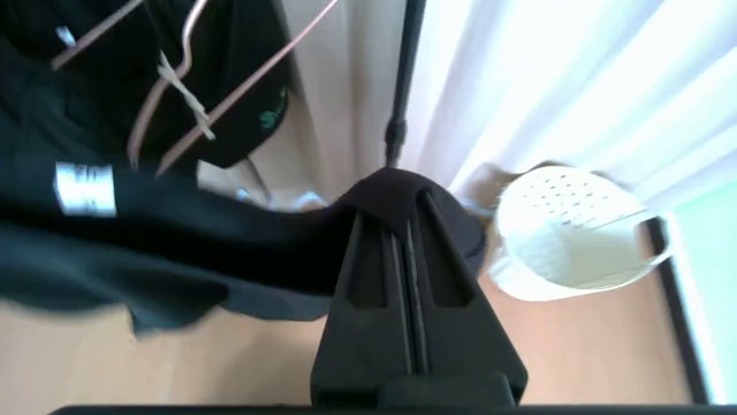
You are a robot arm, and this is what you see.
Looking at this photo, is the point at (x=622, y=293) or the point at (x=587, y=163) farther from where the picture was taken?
the point at (x=622, y=293)
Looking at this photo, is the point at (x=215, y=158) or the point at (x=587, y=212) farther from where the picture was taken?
the point at (x=587, y=212)
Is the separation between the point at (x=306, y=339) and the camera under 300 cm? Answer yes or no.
yes
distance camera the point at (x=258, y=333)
122.9 cm
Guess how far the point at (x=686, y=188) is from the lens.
112.6 cm
